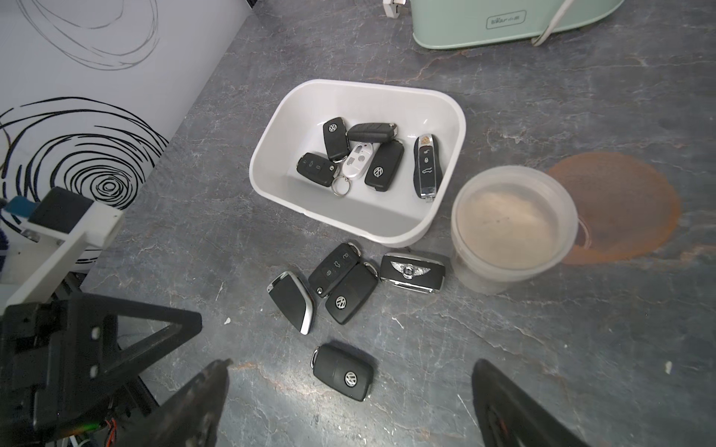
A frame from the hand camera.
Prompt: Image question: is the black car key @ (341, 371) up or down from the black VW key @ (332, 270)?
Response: Down.

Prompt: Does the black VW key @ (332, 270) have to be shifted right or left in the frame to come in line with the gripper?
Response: Right.

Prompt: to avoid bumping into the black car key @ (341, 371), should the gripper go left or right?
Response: Right.

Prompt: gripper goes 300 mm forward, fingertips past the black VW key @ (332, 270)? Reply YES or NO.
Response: YES.

